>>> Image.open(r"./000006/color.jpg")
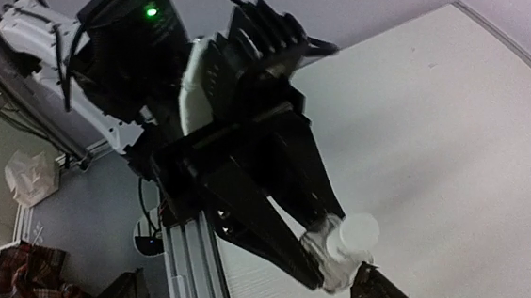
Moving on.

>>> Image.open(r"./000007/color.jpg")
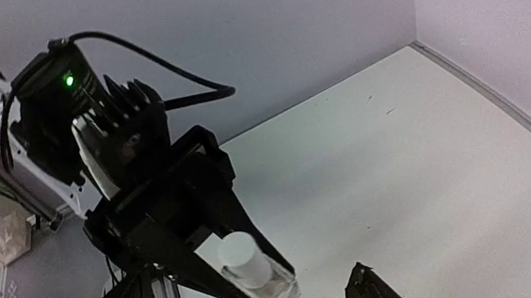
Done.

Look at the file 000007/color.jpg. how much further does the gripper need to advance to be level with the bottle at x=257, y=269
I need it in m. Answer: 0.029
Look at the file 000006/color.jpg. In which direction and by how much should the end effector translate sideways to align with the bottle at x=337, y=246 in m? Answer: 0.032 right
